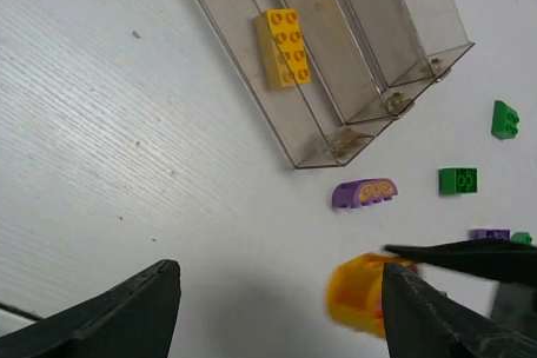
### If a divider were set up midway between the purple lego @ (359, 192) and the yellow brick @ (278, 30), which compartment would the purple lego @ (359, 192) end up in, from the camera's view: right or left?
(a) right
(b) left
(a)

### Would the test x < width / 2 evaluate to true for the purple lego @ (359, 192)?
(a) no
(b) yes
(a)

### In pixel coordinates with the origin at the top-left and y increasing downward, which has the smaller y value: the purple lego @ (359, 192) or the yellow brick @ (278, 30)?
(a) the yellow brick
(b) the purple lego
(a)

